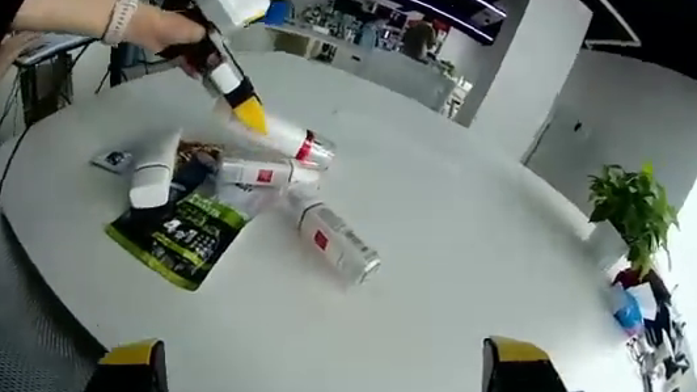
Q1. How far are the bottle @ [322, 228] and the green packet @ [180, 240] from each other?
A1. About 12.8 cm.

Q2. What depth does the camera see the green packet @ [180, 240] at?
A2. Roughly 21.5 cm.

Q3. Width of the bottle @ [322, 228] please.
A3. That'd be about 3.7 cm.

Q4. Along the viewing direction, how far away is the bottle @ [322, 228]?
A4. 24.8 cm, roughly.

